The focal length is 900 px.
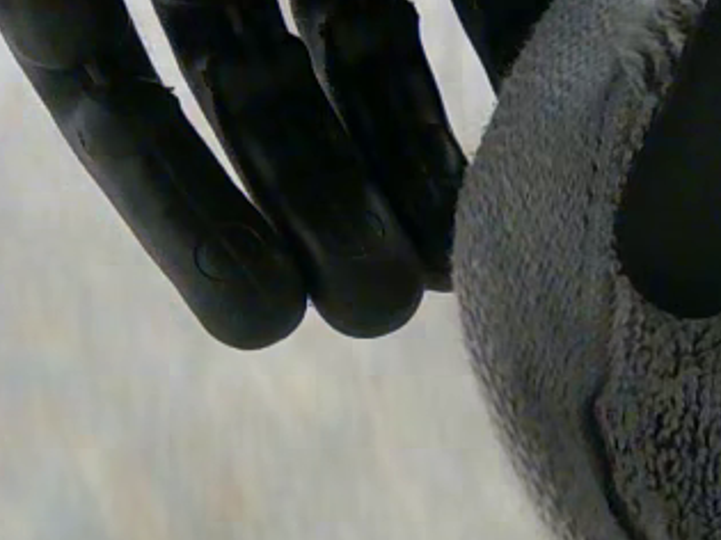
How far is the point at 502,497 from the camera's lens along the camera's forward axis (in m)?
0.699

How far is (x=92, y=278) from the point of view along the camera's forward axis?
0.693 meters

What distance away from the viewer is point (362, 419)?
698mm

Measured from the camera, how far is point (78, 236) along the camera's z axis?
27.42 inches

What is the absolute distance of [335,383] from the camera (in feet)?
2.303

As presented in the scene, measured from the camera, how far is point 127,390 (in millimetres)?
683

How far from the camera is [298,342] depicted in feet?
2.314

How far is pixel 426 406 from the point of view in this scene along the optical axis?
2.308 feet

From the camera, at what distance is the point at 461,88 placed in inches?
28.74
